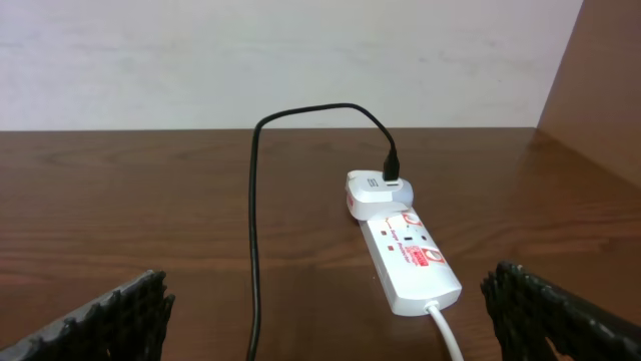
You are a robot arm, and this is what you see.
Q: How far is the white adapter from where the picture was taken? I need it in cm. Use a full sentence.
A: In camera coordinates, the white adapter has a depth of 34 cm.
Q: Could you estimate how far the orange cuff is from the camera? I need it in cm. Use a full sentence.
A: I can't answer that: there isn't an orange cuff in the photo.
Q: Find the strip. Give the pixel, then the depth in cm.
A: (411, 255), 31 cm
